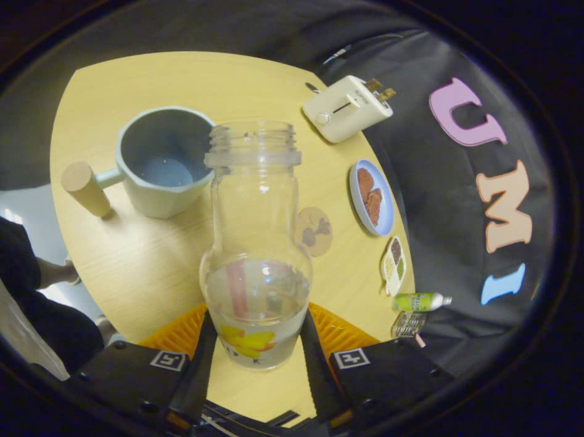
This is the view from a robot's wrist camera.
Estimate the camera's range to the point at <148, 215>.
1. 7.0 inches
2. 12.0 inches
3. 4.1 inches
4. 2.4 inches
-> 1
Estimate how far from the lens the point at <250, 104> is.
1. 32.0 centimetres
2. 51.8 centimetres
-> 1
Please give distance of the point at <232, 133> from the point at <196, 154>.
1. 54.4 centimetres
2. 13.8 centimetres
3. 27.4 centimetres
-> 2
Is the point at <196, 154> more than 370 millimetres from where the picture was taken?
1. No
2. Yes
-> 1
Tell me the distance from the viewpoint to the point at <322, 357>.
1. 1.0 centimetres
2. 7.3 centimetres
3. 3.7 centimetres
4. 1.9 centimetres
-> 2
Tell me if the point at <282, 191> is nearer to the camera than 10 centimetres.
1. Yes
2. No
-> 1
